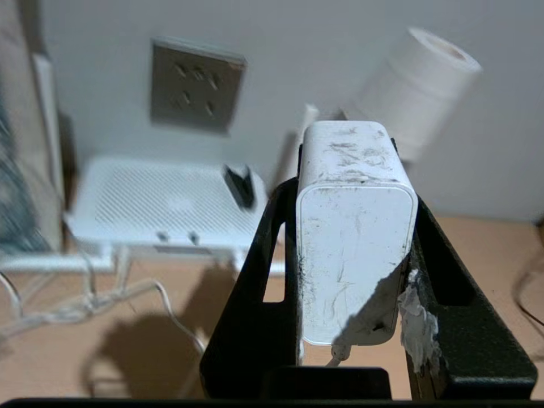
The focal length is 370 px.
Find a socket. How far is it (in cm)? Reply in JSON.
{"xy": [196, 85], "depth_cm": 36.8}
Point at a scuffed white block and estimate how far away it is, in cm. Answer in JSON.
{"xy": [355, 226], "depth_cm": 9.4}
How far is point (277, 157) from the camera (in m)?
0.470
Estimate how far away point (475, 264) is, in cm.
57.5
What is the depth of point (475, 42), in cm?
43.3
